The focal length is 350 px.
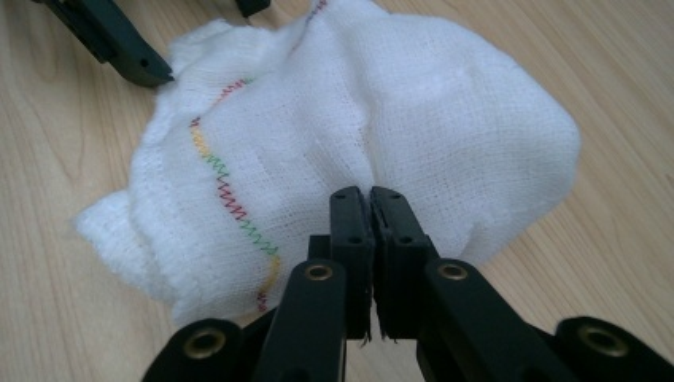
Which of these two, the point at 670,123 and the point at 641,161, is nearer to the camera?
the point at 641,161

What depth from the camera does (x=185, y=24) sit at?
173mm

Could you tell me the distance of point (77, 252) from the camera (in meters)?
0.12

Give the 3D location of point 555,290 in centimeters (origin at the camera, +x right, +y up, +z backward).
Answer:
(10.2, -4.7, -16.0)

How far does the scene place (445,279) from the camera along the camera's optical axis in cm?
6.6

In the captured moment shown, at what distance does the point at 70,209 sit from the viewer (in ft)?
0.42

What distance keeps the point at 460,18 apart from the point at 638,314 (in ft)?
0.64

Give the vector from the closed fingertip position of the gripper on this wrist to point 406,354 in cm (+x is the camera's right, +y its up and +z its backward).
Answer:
(1.8, -5.7, -2.1)

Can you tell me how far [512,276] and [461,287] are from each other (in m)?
0.11

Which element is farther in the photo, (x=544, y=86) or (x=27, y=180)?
(x=544, y=86)

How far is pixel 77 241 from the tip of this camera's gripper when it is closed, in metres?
0.10

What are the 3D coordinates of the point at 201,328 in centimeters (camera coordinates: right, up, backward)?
(-2.2, -2.2, -5.6)

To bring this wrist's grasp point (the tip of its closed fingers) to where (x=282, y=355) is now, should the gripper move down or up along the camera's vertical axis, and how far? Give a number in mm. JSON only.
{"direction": "down", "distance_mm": 17}

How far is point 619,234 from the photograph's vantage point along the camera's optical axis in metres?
0.18

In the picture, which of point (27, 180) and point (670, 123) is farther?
point (670, 123)

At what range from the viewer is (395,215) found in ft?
0.28

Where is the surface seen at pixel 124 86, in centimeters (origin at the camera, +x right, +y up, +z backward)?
(-9.3, 4.6, -15.2)

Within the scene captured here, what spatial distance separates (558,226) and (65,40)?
0.824ft

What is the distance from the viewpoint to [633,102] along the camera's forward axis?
233 mm

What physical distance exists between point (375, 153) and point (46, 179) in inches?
4.86

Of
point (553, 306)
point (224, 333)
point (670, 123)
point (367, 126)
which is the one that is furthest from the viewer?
point (670, 123)

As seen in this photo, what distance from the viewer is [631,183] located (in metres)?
0.20

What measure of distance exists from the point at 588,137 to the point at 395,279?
201 millimetres

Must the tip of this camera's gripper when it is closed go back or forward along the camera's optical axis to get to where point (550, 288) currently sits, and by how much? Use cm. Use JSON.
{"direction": "forward", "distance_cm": 4.7}

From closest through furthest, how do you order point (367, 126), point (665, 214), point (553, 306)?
1. point (367, 126)
2. point (553, 306)
3. point (665, 214)

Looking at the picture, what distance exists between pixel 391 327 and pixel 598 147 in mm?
204

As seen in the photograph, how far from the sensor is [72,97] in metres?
0.14
